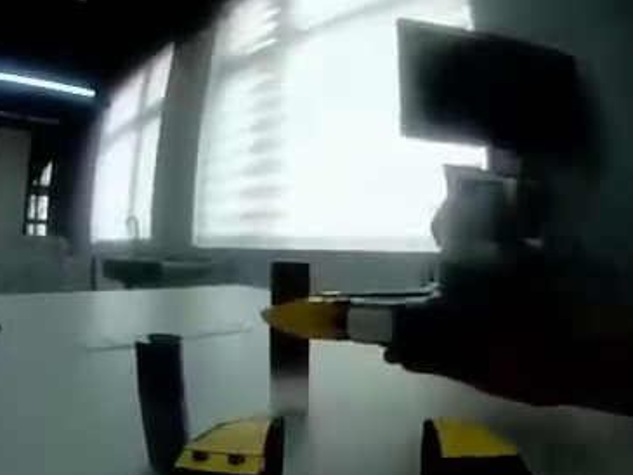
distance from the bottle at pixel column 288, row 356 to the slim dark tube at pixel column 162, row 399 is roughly 0.4 feet
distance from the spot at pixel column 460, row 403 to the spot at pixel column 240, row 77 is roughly 7.4 feet
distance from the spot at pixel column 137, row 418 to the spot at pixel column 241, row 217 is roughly 5.9 feet
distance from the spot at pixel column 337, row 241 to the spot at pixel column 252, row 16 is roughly 5.6 feet
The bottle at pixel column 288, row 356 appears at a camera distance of 0.9 feet.
